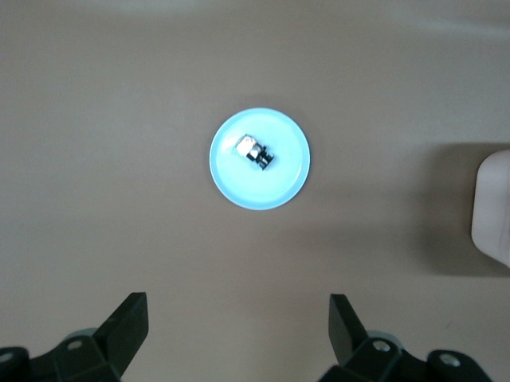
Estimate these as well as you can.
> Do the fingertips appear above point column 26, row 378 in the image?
Yes.
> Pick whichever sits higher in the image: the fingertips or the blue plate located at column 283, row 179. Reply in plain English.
The blue plate located at column 283, row 179 is higher in the image.
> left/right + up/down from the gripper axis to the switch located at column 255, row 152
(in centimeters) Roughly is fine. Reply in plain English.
To line the gripper up with the switch located at column 255, row 152 in its own frame, it should move 1cm right and 10cm up.
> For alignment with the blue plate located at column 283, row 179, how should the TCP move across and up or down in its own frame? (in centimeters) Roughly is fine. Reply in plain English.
The alignment correction needed for the blue plate located at column 283, row 179 in the gripper's own frame is 6cm right and 5cm up.
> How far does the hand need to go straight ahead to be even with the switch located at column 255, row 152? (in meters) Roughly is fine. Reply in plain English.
In the gripper's forward direction, the gap from the tips to the switch located at column 255, row 152 measures 0.41m.
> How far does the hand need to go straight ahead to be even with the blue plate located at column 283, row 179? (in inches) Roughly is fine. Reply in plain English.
The forward offset of the blue plate located at column 283, row 179 from the gripper's fingertips along the approach axis is 17in.
